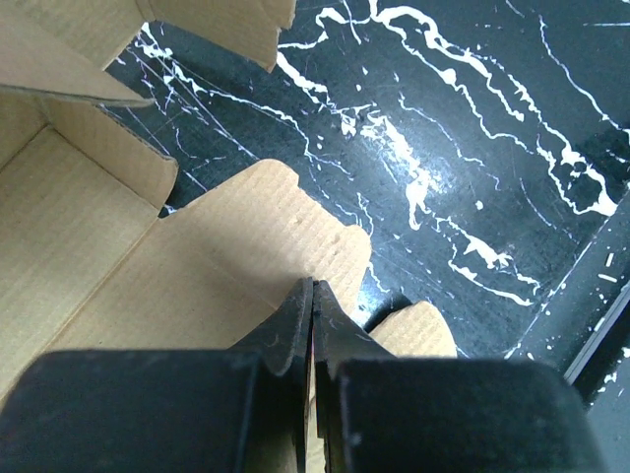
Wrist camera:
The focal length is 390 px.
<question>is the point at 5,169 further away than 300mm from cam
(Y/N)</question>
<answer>N</answer>
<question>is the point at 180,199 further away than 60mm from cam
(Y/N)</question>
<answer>Y</answer>
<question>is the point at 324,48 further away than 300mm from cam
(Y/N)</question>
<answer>N</answer>
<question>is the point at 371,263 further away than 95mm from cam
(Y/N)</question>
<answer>Y</answer>
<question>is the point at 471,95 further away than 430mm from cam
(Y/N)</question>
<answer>N</answer>
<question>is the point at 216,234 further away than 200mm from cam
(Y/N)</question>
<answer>N</answer>
